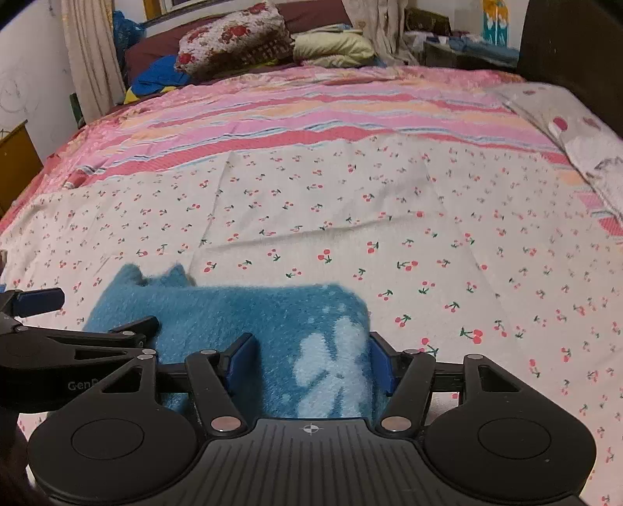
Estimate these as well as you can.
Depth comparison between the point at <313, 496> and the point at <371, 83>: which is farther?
The point at <371, 83>

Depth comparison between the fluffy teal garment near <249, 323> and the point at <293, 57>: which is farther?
The point at <293, 57>

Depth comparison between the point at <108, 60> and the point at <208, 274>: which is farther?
The point at <108, 60>

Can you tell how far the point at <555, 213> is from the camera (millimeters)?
292 mm

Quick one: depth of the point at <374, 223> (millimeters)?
286 mm

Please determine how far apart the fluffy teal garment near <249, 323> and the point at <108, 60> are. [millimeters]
2344 mm

